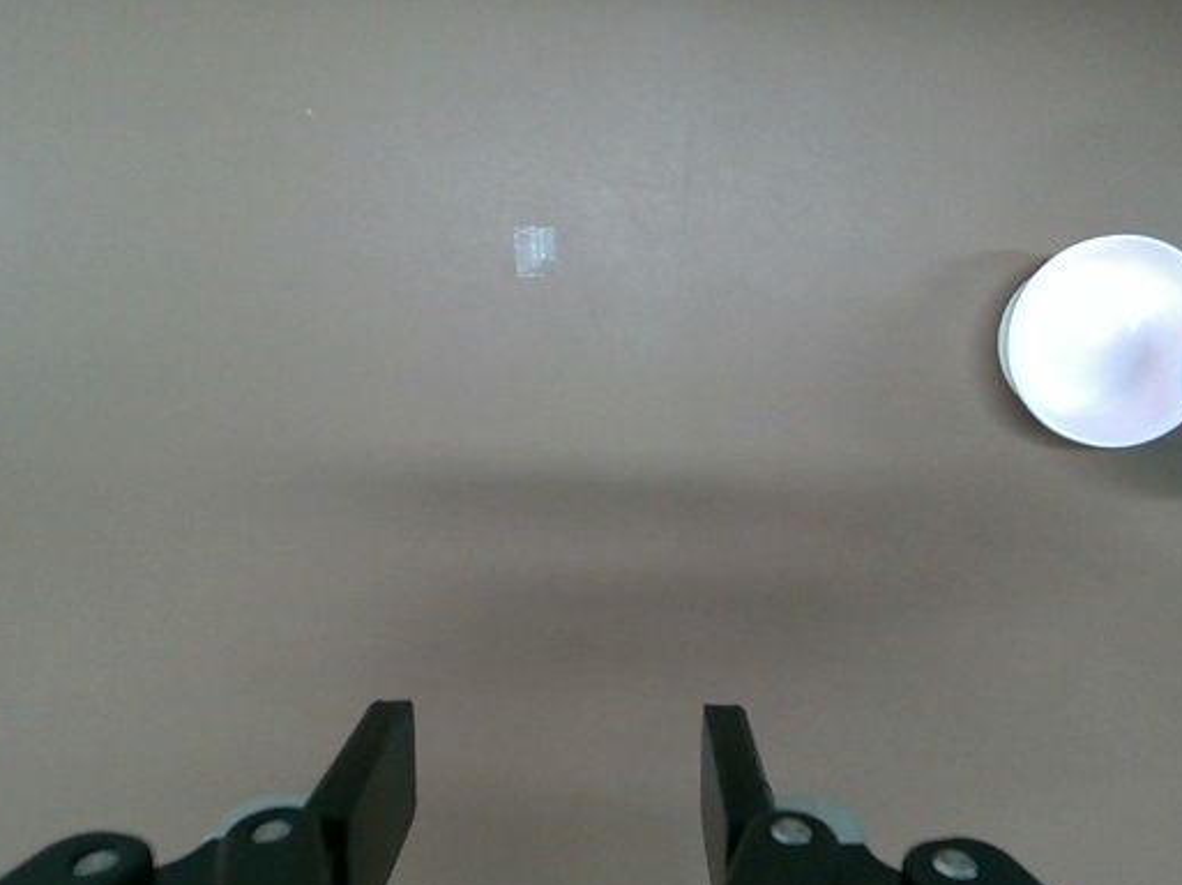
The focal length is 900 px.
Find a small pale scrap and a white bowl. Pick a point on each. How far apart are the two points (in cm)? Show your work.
Small pale scrap: at (531, 240), depth ≈ 54.6 cm
White bowl: at (1100, 326), depth ≈ 53.1 cm
Gap across the image ≈ 34.6 cm
Depth gap = 54.6 − 53.1 = 1.5 cm
Distance = √(gap across the image² + depth gap²) = √(34.6² + 1.5²) = 34.6 cm
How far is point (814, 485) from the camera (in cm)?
55.5
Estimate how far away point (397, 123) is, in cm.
54.2
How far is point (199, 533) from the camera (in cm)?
56.6
